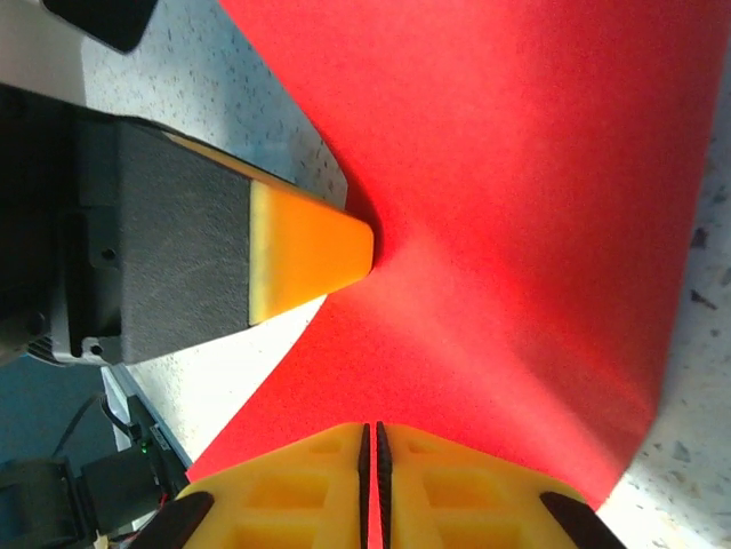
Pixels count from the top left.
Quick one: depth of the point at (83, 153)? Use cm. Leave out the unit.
10.6
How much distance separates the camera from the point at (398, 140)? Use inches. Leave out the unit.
4.6
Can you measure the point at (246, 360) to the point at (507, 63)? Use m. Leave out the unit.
0.185
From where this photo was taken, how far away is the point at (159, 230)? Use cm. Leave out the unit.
10.4
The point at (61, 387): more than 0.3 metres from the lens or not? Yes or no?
Yes.
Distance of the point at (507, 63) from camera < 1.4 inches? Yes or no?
No.
